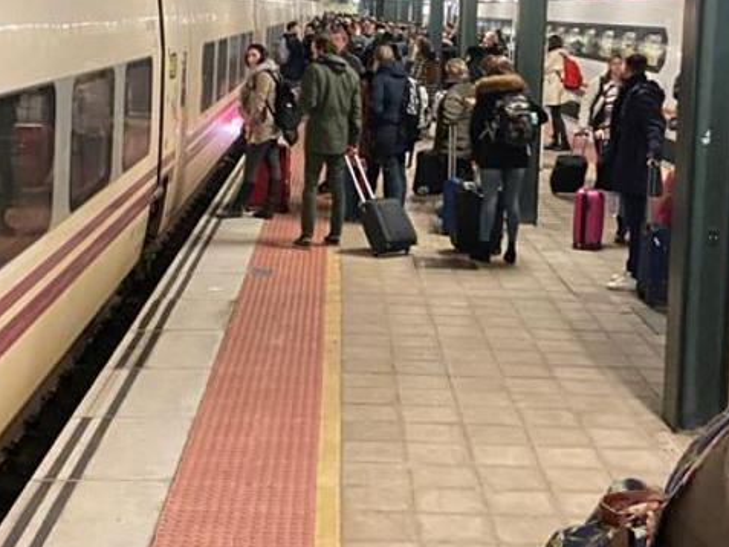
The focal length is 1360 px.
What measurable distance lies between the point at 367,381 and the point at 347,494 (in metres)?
1.62

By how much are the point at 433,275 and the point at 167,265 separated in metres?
2.54

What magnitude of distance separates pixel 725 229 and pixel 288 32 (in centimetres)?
1444

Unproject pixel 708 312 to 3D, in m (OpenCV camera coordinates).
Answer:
(1.53, 0.17, 6.05)

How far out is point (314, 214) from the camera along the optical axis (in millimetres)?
10330

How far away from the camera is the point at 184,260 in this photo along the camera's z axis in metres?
9.78

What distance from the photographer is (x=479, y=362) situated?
288 inches

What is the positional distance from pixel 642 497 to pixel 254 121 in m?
9.05

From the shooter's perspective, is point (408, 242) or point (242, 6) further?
point (242, 6)

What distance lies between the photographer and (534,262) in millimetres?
10174

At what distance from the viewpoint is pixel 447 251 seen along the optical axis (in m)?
10.5

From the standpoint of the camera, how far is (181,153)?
10617mm

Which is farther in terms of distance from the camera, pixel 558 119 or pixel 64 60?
pixel 558 119

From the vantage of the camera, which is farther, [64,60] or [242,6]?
[242,6]

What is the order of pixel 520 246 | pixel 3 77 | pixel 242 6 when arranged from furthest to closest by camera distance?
1. pixel 242 6
2. pixel 520 246
3. pixel 3 77

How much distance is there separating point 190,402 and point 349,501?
1361mm

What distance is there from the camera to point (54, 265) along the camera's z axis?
238 inches

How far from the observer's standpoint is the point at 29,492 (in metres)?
5.13

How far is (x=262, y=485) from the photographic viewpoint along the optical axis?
5315 mm

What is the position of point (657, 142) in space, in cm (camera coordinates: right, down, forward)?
(195, -87, 905)

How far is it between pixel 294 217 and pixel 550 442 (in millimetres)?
6216

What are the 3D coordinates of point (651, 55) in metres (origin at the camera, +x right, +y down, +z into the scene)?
(3.51, -2.66, 16.63)

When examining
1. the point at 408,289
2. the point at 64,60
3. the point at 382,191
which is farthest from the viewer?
the point at 382,191
